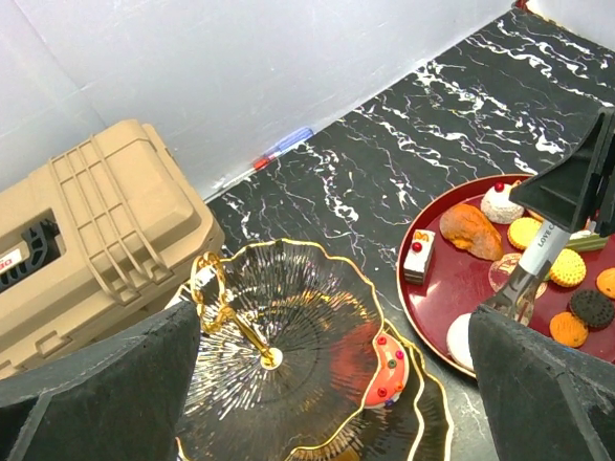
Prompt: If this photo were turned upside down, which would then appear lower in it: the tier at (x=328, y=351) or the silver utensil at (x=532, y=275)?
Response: the silver utensil

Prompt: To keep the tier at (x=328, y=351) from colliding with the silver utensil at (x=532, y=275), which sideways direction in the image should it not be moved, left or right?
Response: right

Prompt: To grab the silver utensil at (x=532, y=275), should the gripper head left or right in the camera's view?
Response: right

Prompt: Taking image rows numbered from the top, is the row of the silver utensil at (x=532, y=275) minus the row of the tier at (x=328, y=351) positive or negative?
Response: negative

